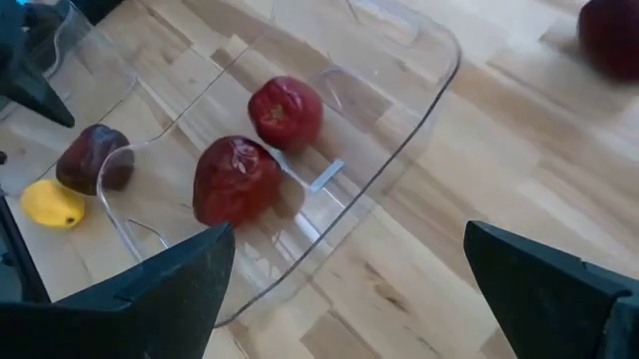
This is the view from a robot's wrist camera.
Query: If this photo were flipped horizontally, left to right, would the bright red round fruit at x=285, y=104 be on the left or right side of the lemon?
Result: left
Query: Sharing only one half of the picture, left or right, which half would mostly leave out the lemon?
Result: right
Query: Measuring how far the dark red fruit at x=101, y=140 is from the bright red round fruit at x=285, y=104, with the tape's end hooked on the dark red fruit at x=101, y=140, which way does the tape run across the photo: right or left?
Result: right
Query: Would a gripper nudging the dark red fruit at x=101, y=140 straight to the image's vertical midline push it right or left?
Result: right
